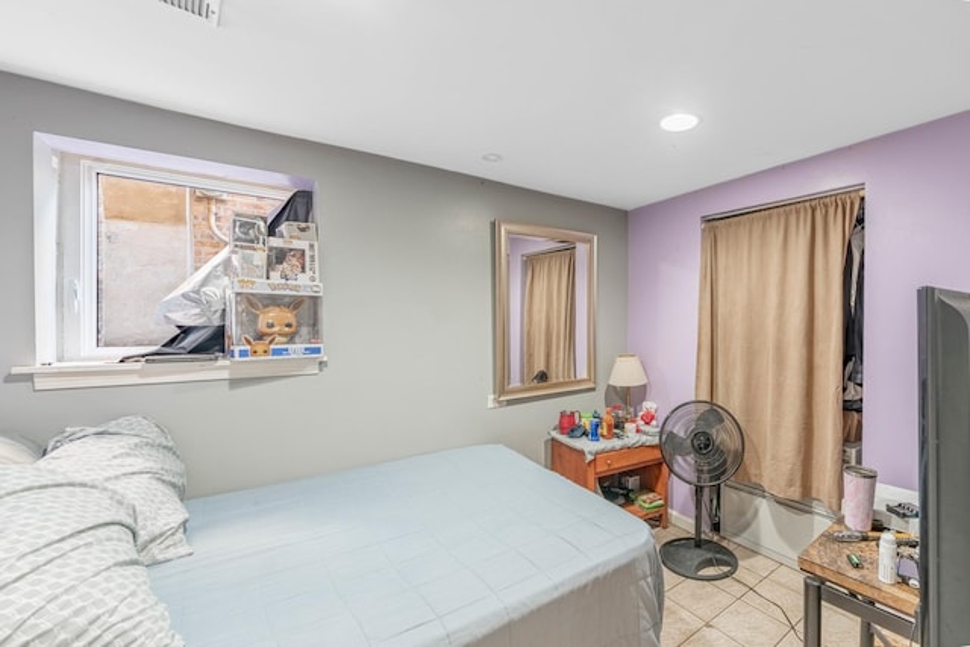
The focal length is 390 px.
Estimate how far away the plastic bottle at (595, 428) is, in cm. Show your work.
Edge pixels: (595, 412), (594, 441)
Physical size ≈ 19.8 cm
Apparent size = √((595 - 594)² + (441 - 412)²) = 29 px
Depth = focal length · physical size / apparent size = 390 · 19.8 / 29 = 266.3 cm
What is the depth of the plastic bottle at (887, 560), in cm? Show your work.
Edge pixels: (886, 530), (887, 584)
Physical size ≈ 17.6 cm
Apparent size = √((887 - 886)² + (584 - 530)²) = 54 px
Depth = focal length · physical size / apparent size = 390 · 17.6 / 54 = 127.1 cm
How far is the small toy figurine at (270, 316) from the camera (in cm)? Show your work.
Edge pixels: (243, 300), (304, 300)
Physical size ≈ 29.6 cm
Apparent size = 304 - 243 = 61 px
Depth = focal length · physical size / apparent size = 390 · 29.6 / 61 = 189.2 cm
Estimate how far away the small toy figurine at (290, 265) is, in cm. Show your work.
Edge pixels: (293, 250), (292, 280)
Physical size ≈ 14.9 cm
Apparent size = √((293 - 292)² + (280 - 250)²) = 30 px
Depth = focal length · physical size / apparent size = 390 · 14.9 / 30 = 193.7 cm
